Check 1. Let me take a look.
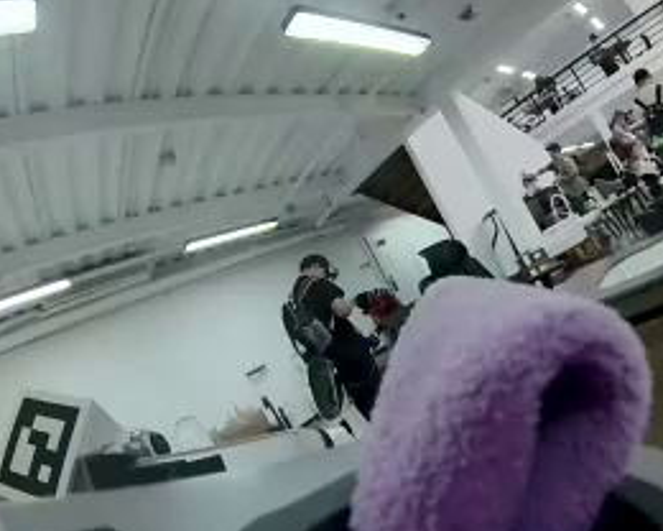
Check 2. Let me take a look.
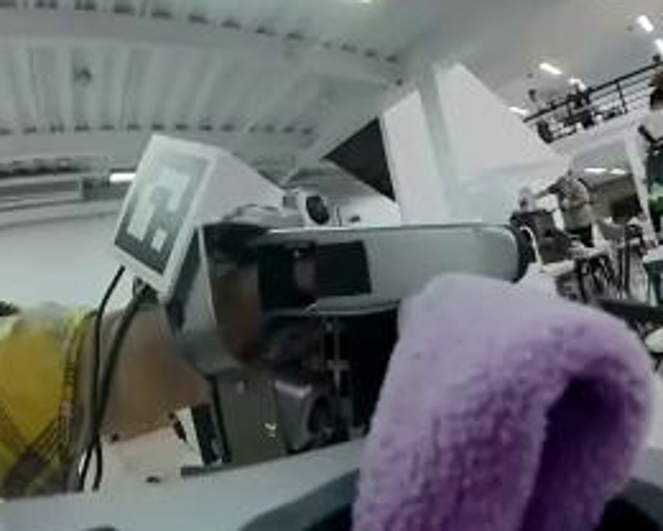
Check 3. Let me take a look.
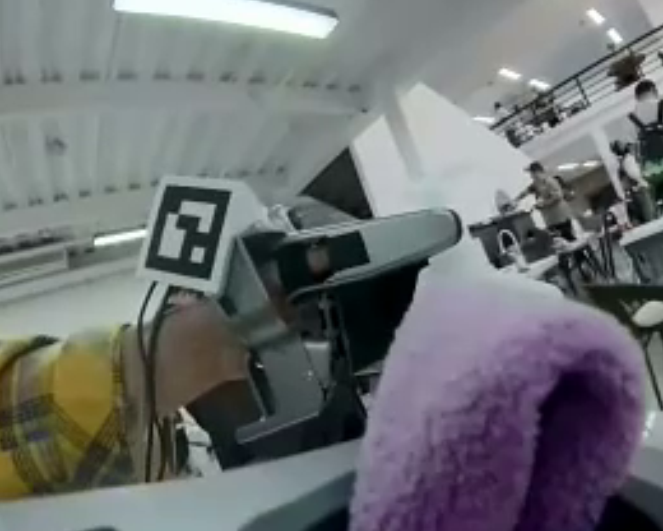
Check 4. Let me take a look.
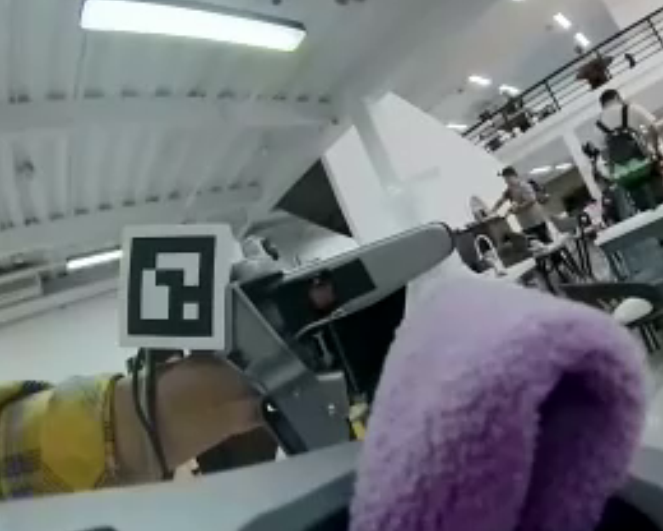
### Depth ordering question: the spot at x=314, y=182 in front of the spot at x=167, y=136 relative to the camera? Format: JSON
{"answer": false}

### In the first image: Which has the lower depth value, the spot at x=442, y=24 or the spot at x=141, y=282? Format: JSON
{"answer": "spot at x=442, y=24"}

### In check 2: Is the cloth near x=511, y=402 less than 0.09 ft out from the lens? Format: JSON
{"answer": false}

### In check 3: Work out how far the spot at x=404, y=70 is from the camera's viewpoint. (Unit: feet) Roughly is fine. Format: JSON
{"answer_ft": 10}

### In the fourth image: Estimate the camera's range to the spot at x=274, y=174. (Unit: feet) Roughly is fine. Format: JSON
{"answer_ft": 15}

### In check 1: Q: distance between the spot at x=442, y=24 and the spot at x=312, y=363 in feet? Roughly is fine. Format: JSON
{"answer_ft": 10}

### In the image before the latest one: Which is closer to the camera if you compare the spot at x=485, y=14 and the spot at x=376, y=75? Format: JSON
{"answer": "spot at x=485, y=14"}

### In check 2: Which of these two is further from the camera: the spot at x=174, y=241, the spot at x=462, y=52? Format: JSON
{"answer": "spot at x=462, y=52"}

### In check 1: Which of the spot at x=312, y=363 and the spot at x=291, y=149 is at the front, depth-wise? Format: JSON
{"answer": "spot at x=312, y=363"}

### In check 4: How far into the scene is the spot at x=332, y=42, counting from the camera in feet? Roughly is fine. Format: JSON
{"answer_ft": 9}

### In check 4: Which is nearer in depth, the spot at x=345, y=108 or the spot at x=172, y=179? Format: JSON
{"answer": "spot at x=345, y=108"}

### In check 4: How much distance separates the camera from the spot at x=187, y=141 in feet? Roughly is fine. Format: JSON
{"answer_ft": 12}

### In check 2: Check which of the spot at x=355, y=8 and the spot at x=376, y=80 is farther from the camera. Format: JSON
{"answer": "spot at x=376, y=80"}

